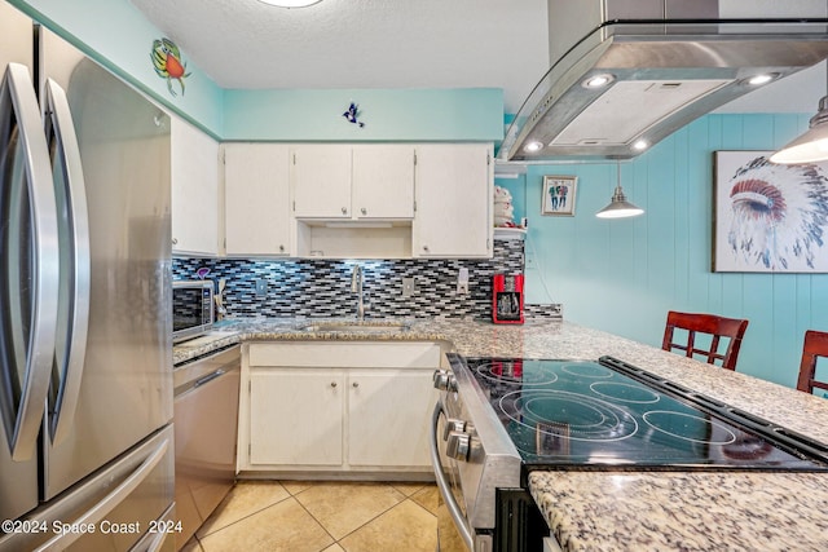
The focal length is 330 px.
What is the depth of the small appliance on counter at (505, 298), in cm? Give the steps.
Edges: (508, 274), (508, 324)
Actual span ≈ 33.1 cm
Span in the image = 324 - 274 = 50 px
Distance from the camera = focal length * actual span / span in the image = 330 * 33.1 / 50 = 218.5 cm
